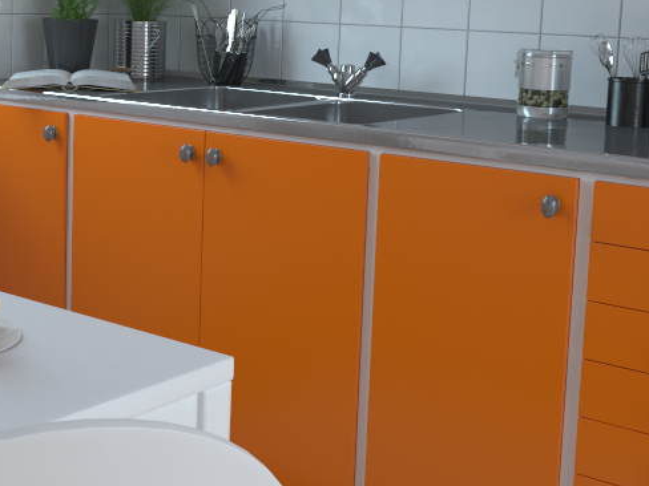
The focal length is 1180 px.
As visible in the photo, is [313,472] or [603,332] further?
[313,472]

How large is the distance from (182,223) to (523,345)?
0.82 meters

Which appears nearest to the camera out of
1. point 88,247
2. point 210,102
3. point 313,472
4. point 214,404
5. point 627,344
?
point 214,404

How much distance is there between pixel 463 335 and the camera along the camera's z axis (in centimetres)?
226

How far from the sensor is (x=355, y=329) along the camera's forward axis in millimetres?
2393

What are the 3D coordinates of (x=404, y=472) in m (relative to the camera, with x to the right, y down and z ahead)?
(0.15, 0.44, 2.38)

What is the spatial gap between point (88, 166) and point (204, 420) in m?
1.72

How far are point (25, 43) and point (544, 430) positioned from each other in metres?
1.78

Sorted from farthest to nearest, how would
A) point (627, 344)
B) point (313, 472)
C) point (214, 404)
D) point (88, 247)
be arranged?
point (88, 247), point (313, 472), point (627, 344), point (214, 404)

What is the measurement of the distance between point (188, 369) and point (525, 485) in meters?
1.27

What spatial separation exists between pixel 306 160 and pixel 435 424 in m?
0.57

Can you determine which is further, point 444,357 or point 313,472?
point 313,472

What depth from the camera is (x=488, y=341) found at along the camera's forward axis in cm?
223

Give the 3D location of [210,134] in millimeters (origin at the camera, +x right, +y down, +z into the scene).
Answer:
(-245, -233, 2528)

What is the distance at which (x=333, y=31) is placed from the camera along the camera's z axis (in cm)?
311

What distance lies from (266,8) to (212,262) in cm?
94

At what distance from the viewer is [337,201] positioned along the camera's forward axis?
2369 millimetres

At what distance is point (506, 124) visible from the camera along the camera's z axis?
2.46m

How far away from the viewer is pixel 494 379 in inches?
88.0

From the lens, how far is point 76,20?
301 cm

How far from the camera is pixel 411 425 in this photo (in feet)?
7.72

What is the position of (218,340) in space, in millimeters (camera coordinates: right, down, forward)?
(-232, 213, 2602)

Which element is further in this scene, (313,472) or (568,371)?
(313,472)
